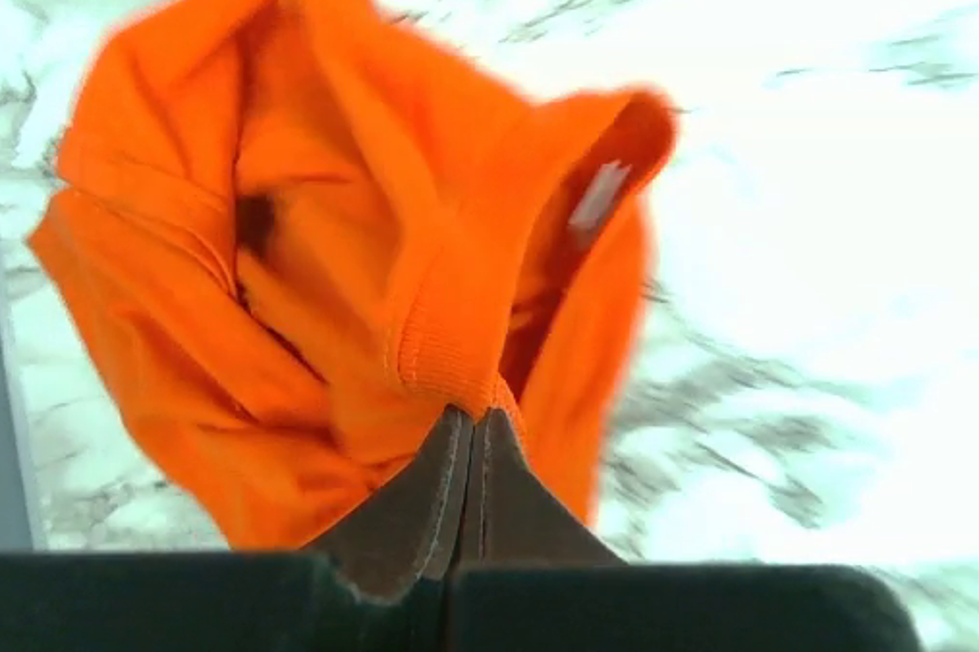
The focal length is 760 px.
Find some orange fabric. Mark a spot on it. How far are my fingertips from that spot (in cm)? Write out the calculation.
Where the fingertips would meet: pixel (478, 423), depth ≈ 14.9 cm
Orange fabric: pixel (309, 245), depth ≈ 23.6 cm
Ahead = object depth - fingertip depth = 23.6 - 14.9 = 8.7 cm
Right of the fingertips ≈ -5.6 cm
Down from the fingertips ≈ -4.4 cm
Total distance = sqrt(ahead^2 + right^2 + down^2) = sqrt(8.7^2 + (-5.6)^2 + (-4.4)^2) = 11.2 cm
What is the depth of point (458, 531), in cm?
8.5
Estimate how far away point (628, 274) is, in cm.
27.9
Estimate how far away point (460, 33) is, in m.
0.28
